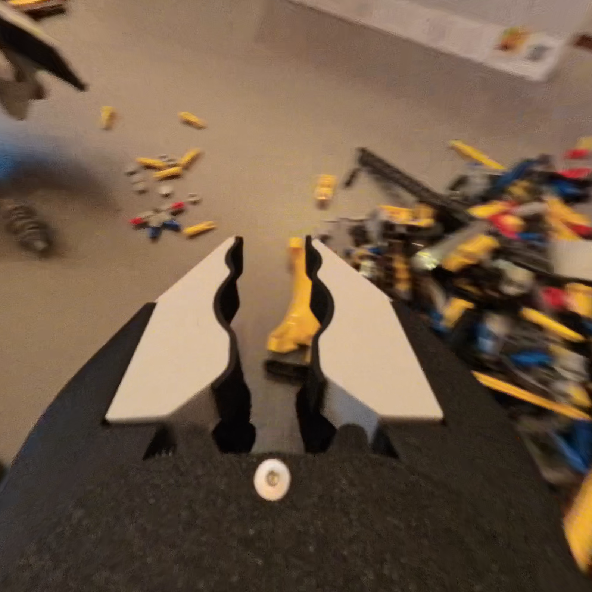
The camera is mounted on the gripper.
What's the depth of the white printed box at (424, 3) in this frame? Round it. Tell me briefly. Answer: Estimated at 0.24 m.
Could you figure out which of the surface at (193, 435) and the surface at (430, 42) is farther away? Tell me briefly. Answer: The surface at (430, 42), it's more distant.
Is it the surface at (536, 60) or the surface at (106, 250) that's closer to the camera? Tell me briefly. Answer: Going with the surface at (106, 250).
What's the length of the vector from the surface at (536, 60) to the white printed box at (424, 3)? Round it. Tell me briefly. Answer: Around 0.10 m.
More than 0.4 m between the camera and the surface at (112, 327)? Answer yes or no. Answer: no
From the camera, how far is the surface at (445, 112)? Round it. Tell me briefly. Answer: Looks like 0.24 m.
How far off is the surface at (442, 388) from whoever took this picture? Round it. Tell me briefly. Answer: It's 0.07 m away.
